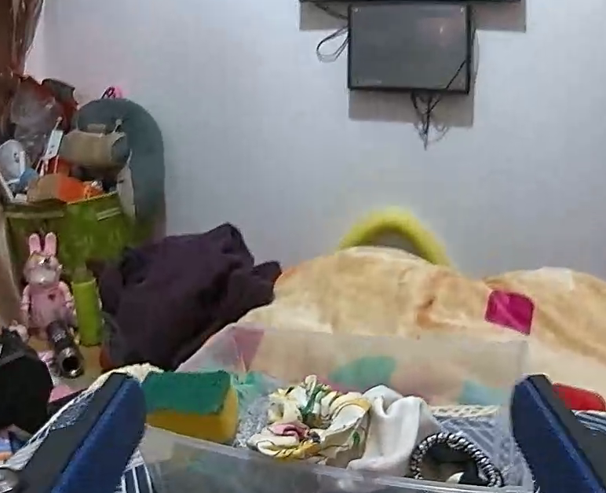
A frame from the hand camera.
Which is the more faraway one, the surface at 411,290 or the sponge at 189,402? the surface at 411,290
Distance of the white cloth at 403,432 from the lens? It's about 25.3 cm away.
